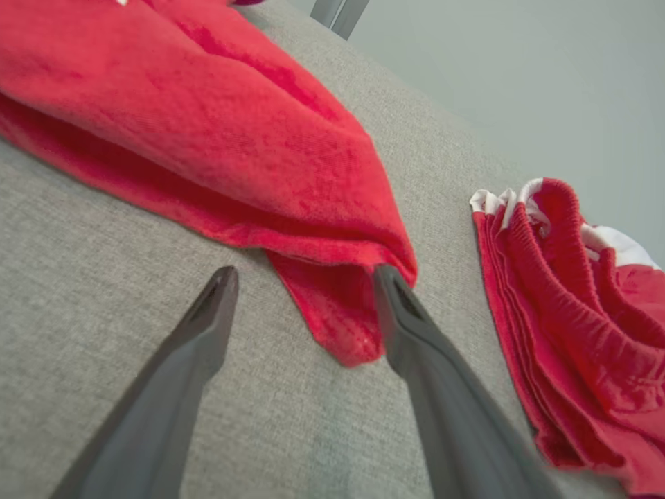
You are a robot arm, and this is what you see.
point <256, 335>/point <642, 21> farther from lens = point <642, 21>
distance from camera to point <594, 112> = 563 mm
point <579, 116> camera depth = 572 mm
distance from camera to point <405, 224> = 188 mm
